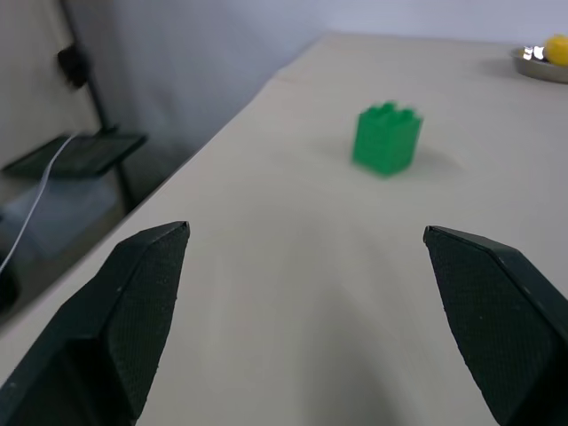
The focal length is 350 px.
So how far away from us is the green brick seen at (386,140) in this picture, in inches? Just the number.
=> 9.9
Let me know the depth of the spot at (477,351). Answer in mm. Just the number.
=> 76
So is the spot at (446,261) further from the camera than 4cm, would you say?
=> yes
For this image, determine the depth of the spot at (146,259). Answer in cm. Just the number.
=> 7.2
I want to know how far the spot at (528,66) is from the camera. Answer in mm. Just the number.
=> 477
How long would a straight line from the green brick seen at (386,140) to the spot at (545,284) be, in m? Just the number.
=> 0.199
